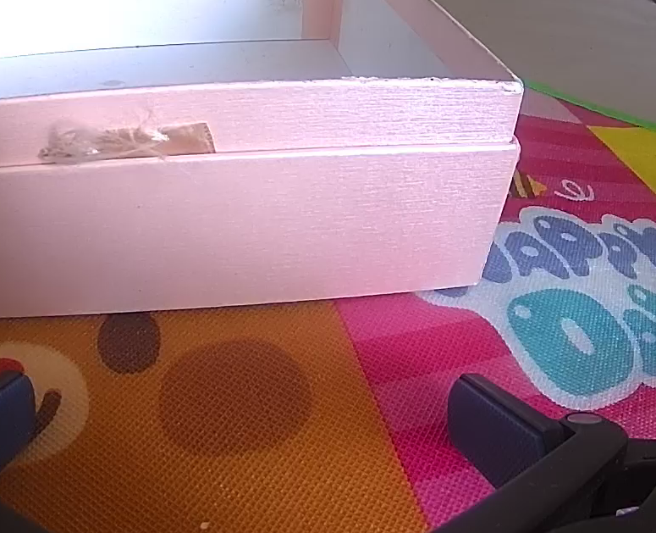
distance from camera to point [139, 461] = 137 millimetres
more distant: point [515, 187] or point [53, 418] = Point [515, 187]
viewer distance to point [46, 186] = 138 millimetres
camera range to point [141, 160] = 140 millimetres
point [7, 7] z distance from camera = 270 millimetres
